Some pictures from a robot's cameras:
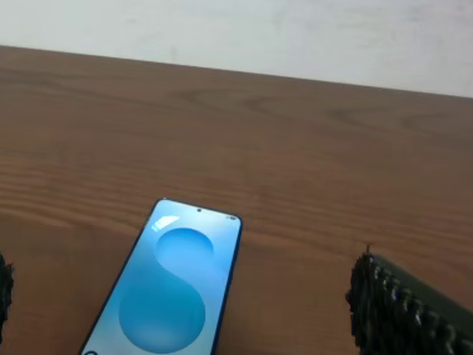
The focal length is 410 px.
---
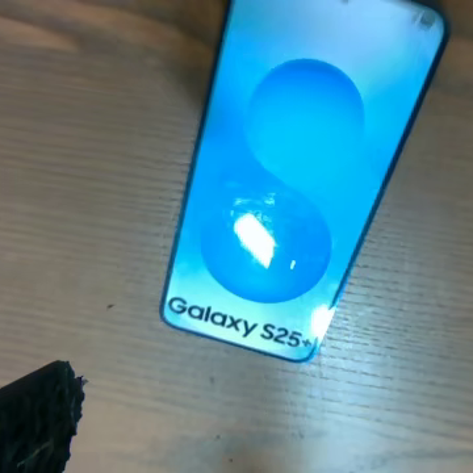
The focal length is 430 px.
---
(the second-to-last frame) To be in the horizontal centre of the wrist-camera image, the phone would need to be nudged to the right.
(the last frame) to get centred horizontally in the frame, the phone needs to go left.
